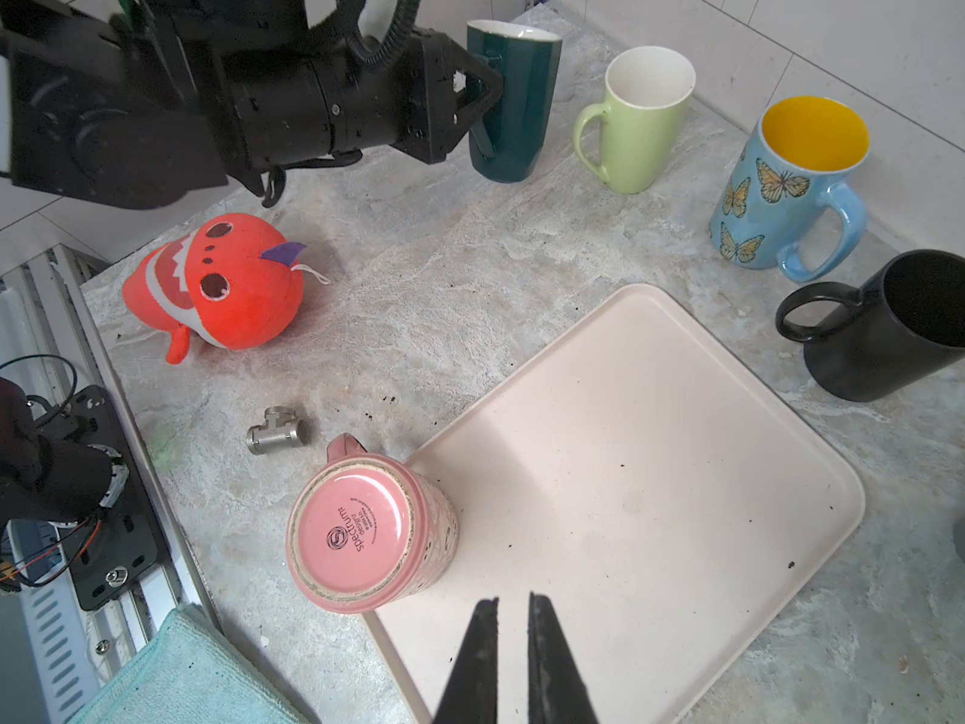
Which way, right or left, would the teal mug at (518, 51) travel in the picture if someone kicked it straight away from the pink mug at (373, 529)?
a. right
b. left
a
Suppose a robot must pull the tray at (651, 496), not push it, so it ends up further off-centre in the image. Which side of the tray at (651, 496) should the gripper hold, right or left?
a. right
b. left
a
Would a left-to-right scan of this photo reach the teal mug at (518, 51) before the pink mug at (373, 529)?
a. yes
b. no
b
